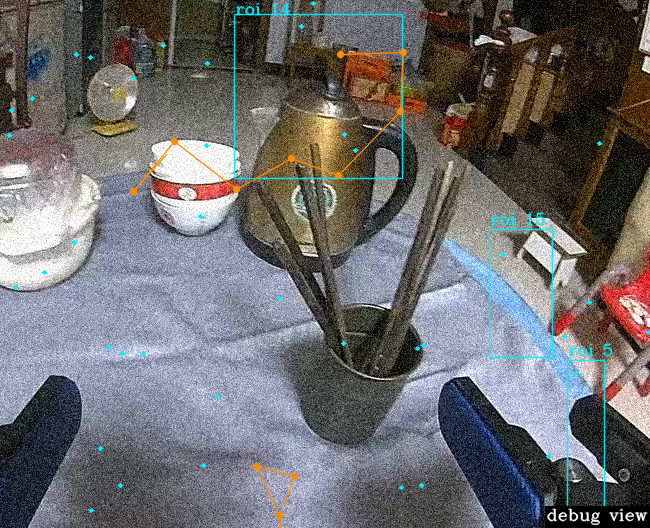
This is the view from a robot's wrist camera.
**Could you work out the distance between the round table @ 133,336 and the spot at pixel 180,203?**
17.9 centimetres

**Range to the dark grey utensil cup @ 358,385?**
29.7 centimetres

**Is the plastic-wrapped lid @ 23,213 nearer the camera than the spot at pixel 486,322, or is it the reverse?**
the plastic-wrapped lid @ 23,213

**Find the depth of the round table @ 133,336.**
38.5 centimetres

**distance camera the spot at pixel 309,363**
41.4 centimetres

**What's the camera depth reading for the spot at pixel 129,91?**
215.9 centimetres

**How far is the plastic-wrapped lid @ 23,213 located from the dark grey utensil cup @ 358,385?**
34.4 centimetres

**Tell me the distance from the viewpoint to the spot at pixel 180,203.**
48.6 centimetres

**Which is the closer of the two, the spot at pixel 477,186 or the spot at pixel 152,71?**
the spot at pixel 477,186

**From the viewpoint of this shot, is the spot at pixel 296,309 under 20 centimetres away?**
no

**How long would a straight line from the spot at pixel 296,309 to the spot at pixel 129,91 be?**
227.7 centimetres

